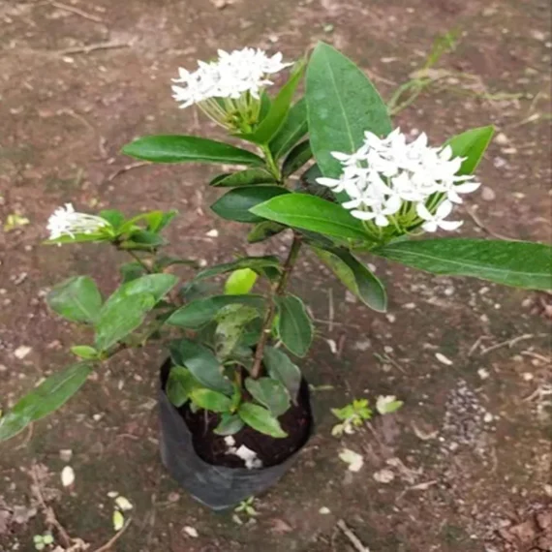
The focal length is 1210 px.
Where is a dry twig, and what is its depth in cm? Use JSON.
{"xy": [48, 509], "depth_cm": 103.0}
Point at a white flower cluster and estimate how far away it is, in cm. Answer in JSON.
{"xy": [402, 181], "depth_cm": 69.4}
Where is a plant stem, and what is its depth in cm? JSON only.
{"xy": [272, 303], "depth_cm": 85.8}
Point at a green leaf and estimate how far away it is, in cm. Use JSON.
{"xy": [340, 107], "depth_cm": 77.4}
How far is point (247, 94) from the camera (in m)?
0.771
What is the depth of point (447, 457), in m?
1.089
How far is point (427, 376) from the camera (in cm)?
114.4
